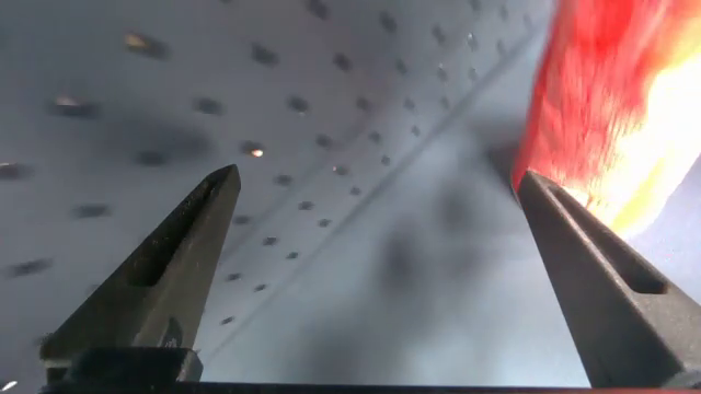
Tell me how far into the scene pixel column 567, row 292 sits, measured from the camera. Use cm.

9.7

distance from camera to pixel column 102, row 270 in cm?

12.6

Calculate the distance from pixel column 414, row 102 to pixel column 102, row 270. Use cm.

15.5

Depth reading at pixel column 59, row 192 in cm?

10.3

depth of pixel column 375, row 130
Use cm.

18.1

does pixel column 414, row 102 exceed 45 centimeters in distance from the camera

No.

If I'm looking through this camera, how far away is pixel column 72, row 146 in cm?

9.8

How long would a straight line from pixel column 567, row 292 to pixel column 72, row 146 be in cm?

14.0

